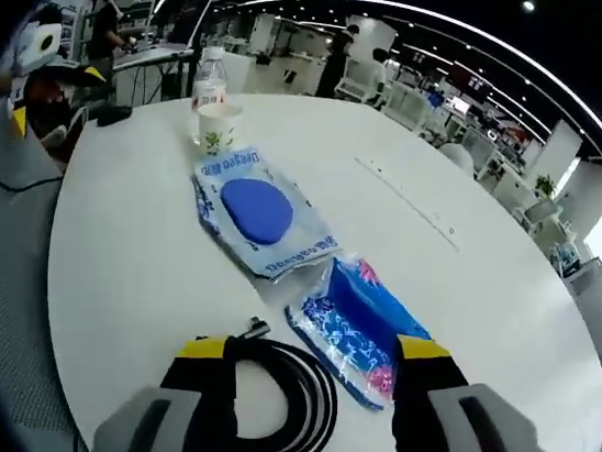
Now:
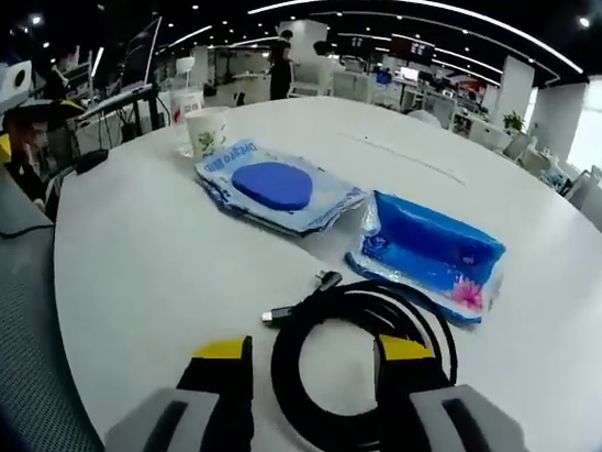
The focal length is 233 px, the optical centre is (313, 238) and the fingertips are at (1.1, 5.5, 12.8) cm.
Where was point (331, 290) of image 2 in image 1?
[253, 340]
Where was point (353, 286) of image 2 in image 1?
[273, 342]
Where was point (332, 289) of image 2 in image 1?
[254, 339]
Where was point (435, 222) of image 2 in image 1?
[377, 307]
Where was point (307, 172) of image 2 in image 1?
[292, 204]
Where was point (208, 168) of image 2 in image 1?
[204, 171]
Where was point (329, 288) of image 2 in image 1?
[252, 337]
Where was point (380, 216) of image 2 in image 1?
[331, 281]
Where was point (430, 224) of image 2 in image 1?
[372, 307]
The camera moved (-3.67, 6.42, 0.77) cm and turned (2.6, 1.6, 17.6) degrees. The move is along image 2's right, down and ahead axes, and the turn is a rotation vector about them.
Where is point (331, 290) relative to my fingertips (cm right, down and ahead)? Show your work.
Match in image 1: (253, 340)
Lens distortion: too large to triangulate
Estimated depth: about 15.4 cm
Right of the camera = (x - centre x) * depth / focal length = (331 - 313) * 15.4 / 233 = 1.2 cm
Down from the camera = (y - centre y) * depth / focal length = (290 - 238) * 15.4 / 233 = 3.4 cm
Offset = (right, down, depth) - fingertips = (1.2, 3.4, 15.4) - (1.1, 5.5, 12.8) = (0.1, -2.1, 2.6) cm
If I closed now, would that point be between the fingertips? no
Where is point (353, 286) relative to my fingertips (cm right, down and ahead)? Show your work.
Match in image 1: (273, 342)
Lens distortion: too large to triangulate
Estimated depth: about 15.6 cm
Right of the camera = (x - centre x) * depth / focal length = (353 - 313) * 15.6 / 233 = 2.7 cm
Down from the camera = (y - centre y) * depth / focal length = (286 - 238) * 15.6 / 233 = 3.2 cm
Offset = (right, down, depth) - fingertips = (2.7, 3.2, 15.6) - (1.1, 5.5, 12.8) = (1.6, -2.3, 2.8) cm
If I closed now, would that point be between the fingertips? no
